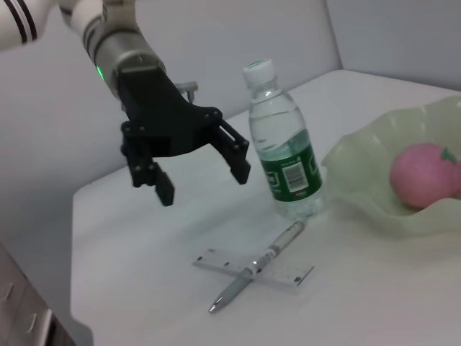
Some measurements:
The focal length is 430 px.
After the pen near <289, 236> and the ruler near <217, 261> trade places, the ruler near <217, 261> ends up on which side of where it started in the image, left or right?
Answer:
Right
Swiping on a touchscreen showing this image from the ruler near <217, 261> straight over to the pen near <289, 236>, would the swipe go right or left?
Answer:
Right
Ranked by vertical place in the image, with rank 1 nearest the top edge, which of the pen near <289, 236> or the bottle near <284, 155> has the lower-numbered rank?
Answer:
The bottle
